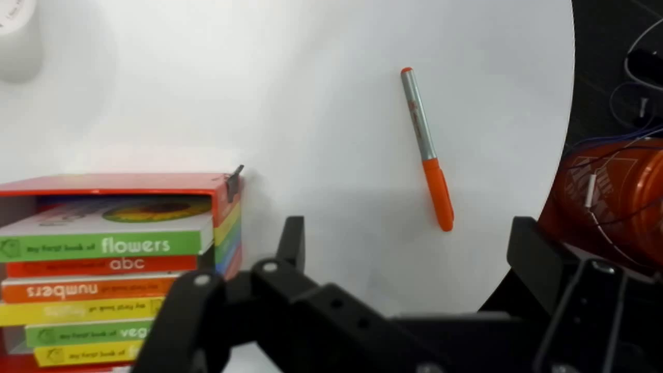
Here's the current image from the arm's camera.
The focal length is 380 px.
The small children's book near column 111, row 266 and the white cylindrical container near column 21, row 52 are 18.9 centimetres apart.
